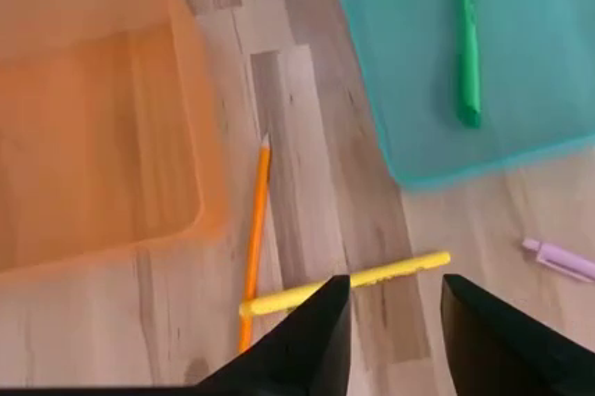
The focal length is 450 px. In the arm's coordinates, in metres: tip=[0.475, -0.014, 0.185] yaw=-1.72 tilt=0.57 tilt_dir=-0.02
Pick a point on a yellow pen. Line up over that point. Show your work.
Yellow pen: at (395, 270)
Where the gripper would land: (398, 302)
Error right in the image ~ -0.002 m
Error up in the image ~ 0.020 m
Image right, in the arm's axes = (cos(yaw), sin(yaw)) = (cos(-1.72), sin(-1.72)) = (-0.149, -0.989)
Image up, in the arm's axes = (-sin(yaw), cos(yaw)) = (0.989, -0.149)
Move = error right * image right + error up * image up = -0.002 * (-0.149, -0.989) + 0.020 * (0.989, -0.149) = (0.020, -0.001) m
New position = tip + move = (0.475, -0.014) + (0.020, -0.001) = (0.495, -0.015) m
Length of the move = sqrt(0.020**2 + (-0.001)**2) = 0.02002 m
Already lined up (within 0.02 m)? 0.02002 >= 0.02, so no
